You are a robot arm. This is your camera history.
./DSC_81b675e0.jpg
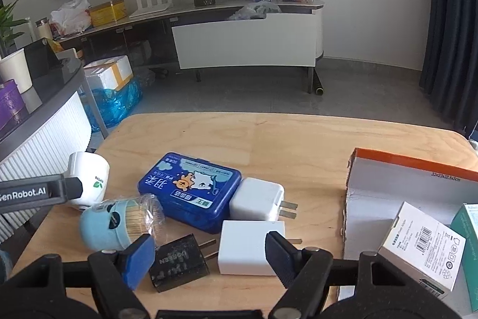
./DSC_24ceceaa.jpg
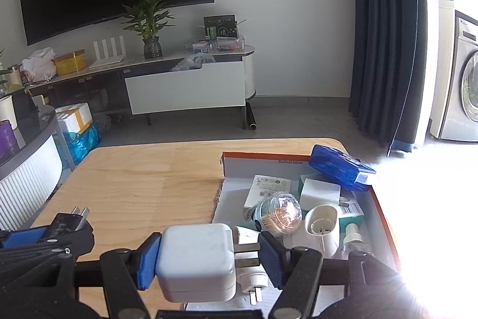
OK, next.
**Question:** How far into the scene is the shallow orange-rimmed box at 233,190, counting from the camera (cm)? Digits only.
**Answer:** 40.6

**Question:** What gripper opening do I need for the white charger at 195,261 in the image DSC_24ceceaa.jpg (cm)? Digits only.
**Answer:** 3.3

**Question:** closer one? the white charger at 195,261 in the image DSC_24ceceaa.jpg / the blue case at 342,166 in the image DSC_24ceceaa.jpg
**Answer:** white charger

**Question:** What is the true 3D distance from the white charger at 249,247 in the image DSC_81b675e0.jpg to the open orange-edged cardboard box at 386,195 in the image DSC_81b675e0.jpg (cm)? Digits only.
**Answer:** 15.0

